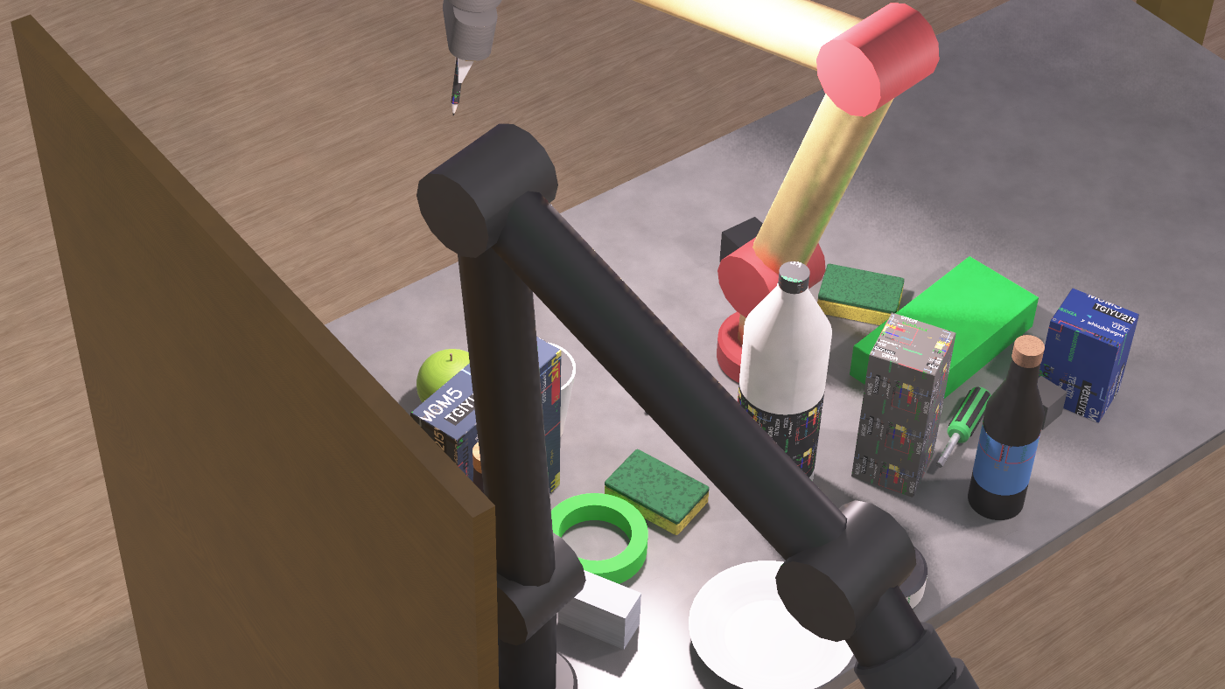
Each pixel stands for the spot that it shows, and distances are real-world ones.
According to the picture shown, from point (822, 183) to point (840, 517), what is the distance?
617 mm

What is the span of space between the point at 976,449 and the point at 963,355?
0.546ft

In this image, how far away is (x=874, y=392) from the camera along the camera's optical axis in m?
2.269

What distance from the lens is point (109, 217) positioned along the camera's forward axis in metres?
2.021

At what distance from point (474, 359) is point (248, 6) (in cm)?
289.5

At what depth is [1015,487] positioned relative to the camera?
2293mm

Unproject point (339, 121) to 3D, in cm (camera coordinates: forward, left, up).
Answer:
(427.6, 53.2, 43.7)

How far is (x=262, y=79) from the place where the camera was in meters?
4.365

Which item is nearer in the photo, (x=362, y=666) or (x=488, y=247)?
(x=488, y=247)

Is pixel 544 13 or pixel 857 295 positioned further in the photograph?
pixel 544 13

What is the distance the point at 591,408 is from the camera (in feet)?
7.976

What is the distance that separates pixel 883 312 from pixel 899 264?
4.48 inches

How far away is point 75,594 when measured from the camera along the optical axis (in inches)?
134.61

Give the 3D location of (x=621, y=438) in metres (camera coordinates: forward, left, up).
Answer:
(2.400, -0.010, -0.103)

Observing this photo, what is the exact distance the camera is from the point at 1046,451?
2401 mm

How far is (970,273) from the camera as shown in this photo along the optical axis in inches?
99.82

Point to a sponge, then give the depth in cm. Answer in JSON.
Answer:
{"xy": [658, 490], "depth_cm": 231.3}

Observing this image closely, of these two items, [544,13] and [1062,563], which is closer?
[1062,563]
